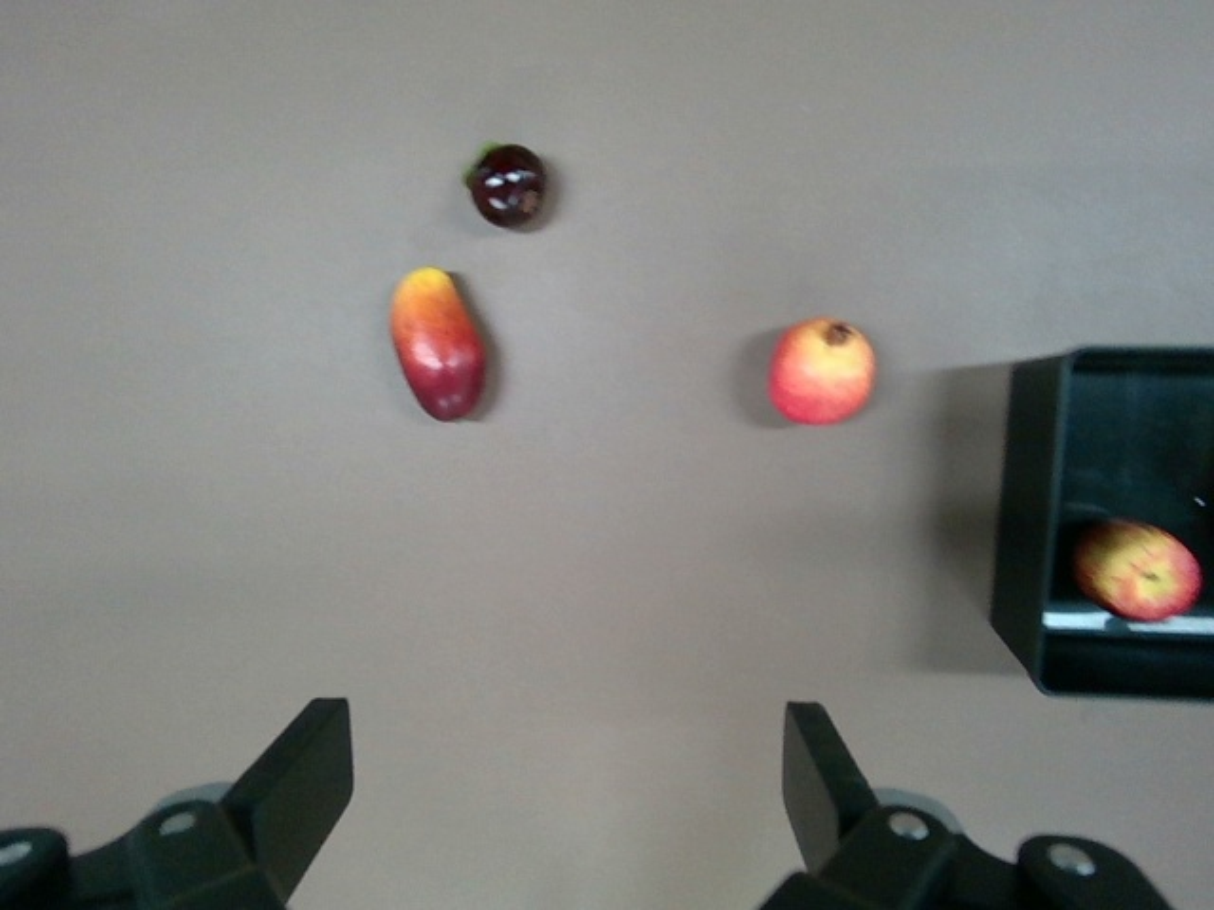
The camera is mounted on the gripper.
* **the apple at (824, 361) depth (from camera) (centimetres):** 52
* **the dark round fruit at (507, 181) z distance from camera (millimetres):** 550
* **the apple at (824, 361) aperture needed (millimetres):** 74
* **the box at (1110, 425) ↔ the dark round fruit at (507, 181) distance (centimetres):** 50
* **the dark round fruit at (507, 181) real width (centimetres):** 6
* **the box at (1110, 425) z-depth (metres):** 0.57
